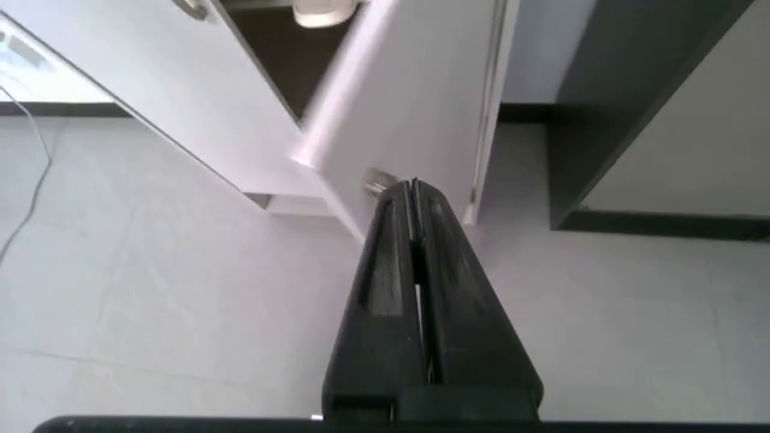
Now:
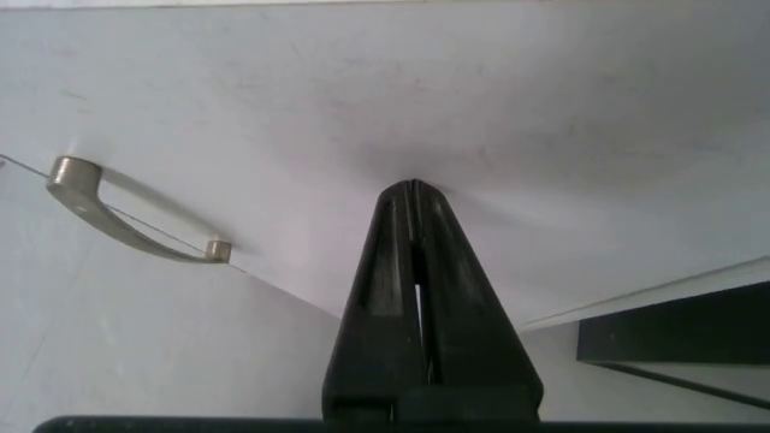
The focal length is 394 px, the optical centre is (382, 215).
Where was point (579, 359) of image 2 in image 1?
[552, 228]
